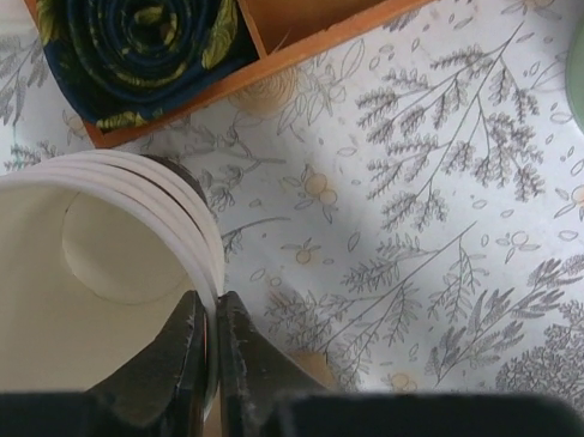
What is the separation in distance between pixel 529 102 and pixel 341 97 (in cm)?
9.4

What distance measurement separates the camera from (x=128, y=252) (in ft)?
0.649

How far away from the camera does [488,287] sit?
0.308m

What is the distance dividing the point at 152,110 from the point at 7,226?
78mm

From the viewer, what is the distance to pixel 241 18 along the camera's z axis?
0.753ft

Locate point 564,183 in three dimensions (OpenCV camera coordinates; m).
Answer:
(0.140, -0.018, 0.294)

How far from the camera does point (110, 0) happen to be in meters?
0.227

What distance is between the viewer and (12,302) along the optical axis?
165 millimetres

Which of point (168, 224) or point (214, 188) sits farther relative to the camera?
point (214, 188)

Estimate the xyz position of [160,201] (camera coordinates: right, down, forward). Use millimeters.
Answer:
(-36, -5, 139)

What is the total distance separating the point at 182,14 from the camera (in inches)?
9.06

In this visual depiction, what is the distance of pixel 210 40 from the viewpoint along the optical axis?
0.726ft

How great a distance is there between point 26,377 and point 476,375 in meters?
0.256

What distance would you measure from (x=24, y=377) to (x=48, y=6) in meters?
0.153

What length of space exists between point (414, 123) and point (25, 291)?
0.209 m

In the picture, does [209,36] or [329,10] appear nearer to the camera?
[209,36]

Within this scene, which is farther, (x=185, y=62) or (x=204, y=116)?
(x=204, y=116)

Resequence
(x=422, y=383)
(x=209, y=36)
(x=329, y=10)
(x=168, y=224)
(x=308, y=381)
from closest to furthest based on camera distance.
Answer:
(x=308, y=381) < (x=168, y=224) < (x=209, y=36) < (x=329, y=10) < (x=422, y=383)

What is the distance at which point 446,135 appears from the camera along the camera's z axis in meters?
0.288

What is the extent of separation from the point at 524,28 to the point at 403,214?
0.108 m

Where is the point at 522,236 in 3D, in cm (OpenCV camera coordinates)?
(12.3, 1.0, 30.1)

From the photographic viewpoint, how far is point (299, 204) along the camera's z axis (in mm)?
298

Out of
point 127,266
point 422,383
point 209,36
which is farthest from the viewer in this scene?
point 422,383
